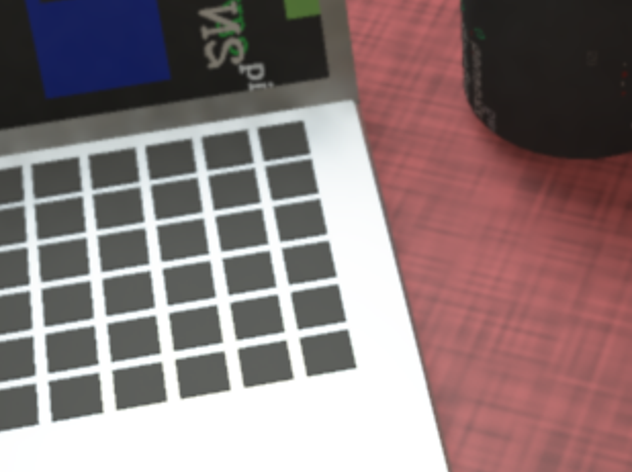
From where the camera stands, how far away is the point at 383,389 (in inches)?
21.87

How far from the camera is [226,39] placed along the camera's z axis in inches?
24.83

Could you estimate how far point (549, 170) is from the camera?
2.065ft

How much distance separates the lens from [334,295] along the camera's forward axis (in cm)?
58.2

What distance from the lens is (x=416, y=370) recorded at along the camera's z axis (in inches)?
22.02

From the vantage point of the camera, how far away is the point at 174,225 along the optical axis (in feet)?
1.995
